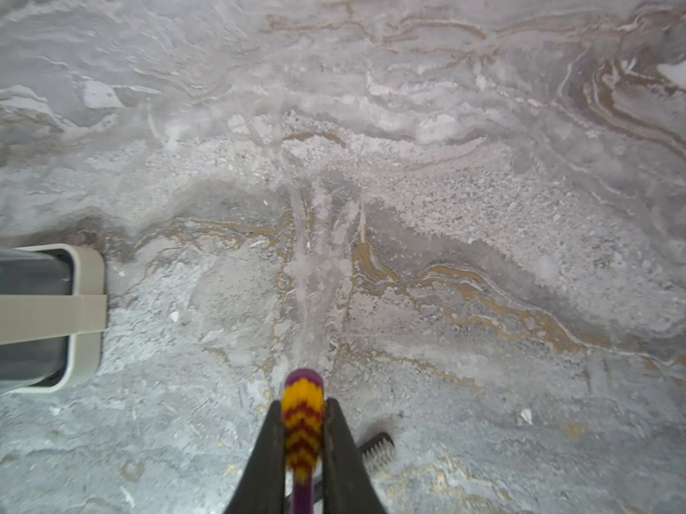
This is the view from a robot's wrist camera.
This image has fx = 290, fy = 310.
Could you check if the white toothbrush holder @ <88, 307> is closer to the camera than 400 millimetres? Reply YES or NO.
YES

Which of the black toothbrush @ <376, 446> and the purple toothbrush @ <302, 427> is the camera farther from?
black toothbrush

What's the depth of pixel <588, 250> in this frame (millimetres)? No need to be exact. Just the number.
171

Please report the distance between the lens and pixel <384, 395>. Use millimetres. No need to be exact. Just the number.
162

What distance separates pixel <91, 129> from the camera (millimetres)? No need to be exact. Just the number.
184

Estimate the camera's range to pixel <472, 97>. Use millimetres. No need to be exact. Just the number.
182

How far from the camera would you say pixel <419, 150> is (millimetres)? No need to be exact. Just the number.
178

